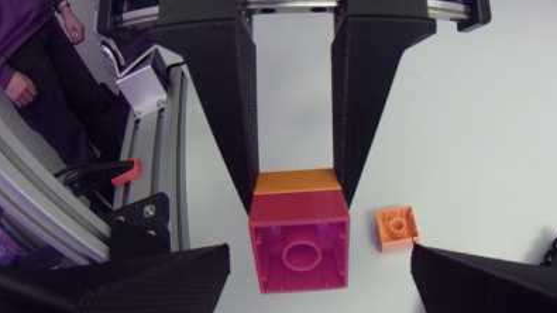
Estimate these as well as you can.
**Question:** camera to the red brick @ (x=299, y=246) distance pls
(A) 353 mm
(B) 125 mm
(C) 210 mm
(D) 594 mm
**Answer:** B

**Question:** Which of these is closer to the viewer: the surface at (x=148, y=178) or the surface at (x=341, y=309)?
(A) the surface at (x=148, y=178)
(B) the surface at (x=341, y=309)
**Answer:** B

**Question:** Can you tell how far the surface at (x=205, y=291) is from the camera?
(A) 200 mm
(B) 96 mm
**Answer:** B

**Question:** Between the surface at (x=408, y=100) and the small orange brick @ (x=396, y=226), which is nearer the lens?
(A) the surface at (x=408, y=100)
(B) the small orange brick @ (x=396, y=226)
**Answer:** B

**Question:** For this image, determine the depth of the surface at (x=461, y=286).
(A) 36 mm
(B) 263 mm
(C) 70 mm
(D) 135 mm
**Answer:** C

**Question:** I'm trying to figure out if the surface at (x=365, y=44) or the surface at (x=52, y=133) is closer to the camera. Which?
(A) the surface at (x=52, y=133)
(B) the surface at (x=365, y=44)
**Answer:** B

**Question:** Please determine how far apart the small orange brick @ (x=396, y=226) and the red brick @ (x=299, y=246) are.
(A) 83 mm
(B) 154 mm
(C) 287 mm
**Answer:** B

